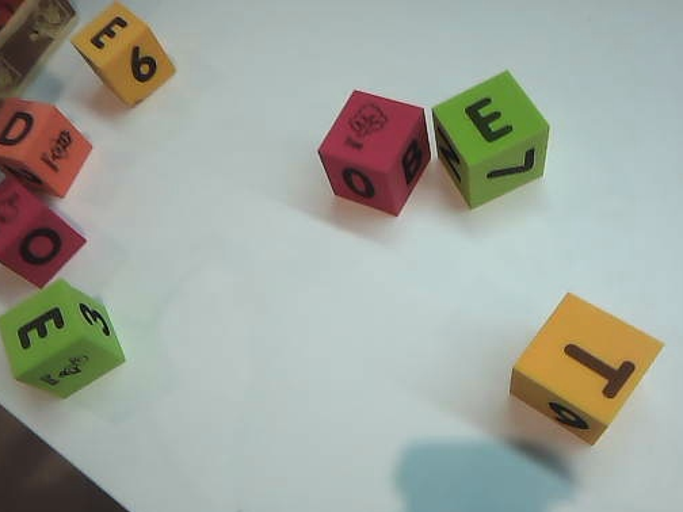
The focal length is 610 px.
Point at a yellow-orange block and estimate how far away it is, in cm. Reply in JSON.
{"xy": [582, 366], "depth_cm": 30.0}
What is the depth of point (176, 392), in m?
0.407
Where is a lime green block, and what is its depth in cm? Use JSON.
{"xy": [491, 129], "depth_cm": 36.5}
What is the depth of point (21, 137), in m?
0.464
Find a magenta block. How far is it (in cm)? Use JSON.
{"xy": [373, 152], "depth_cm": 37.9}
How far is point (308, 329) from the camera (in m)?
0.400
